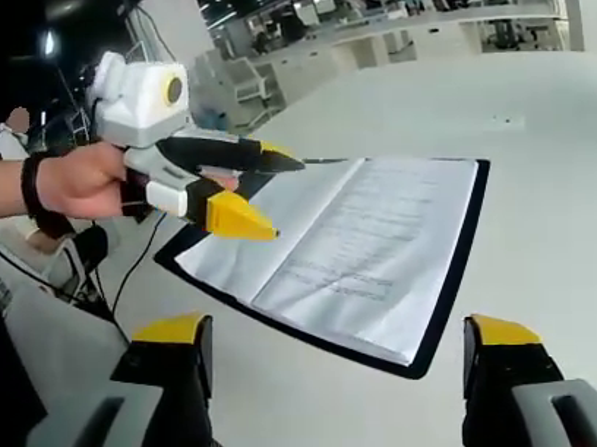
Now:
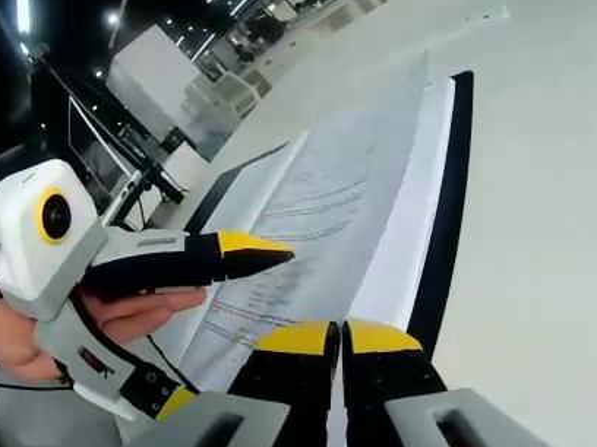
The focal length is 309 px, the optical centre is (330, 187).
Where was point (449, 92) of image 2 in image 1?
[474, 172]
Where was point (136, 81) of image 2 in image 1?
[157, 31]
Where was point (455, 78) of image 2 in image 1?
[478, 162]
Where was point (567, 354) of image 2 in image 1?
[516, 310]
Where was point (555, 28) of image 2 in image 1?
[550, 151]
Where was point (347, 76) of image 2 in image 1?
[389, 122]
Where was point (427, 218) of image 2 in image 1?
[455, 240]
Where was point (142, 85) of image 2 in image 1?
[160, 37]
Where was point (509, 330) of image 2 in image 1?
[491, 297]
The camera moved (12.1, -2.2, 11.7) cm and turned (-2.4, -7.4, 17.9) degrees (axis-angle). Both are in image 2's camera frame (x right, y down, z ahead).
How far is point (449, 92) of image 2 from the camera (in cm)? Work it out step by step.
Match in image 1: (474, 172)
Lens distortion: too large to triangulate
Depth ≈ 23.9 cm
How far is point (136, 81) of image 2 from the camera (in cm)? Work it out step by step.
Match in image 1: (157, 31)
Lens distortion: too large to triangulate
Depth ≈ 361.8 cm
